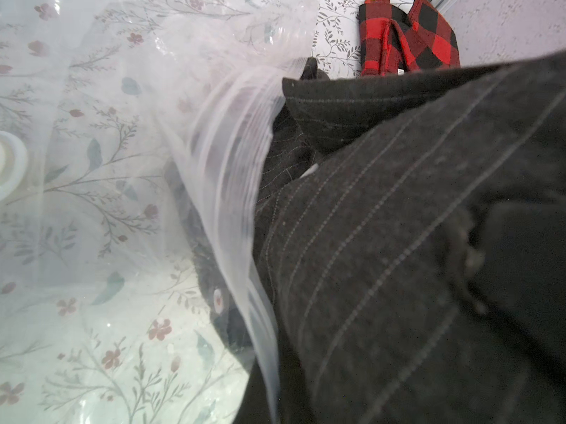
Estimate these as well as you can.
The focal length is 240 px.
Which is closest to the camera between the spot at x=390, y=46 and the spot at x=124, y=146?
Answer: the spot at x=124, y=146
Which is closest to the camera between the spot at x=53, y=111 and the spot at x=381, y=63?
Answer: the spot at x=53, y=111
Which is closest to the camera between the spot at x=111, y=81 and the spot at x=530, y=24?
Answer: the spot at x=111, y=81
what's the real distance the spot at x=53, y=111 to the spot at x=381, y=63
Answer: Just about 38.9 centimetres.
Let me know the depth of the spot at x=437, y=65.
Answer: Depth: 38.3 centimetres.
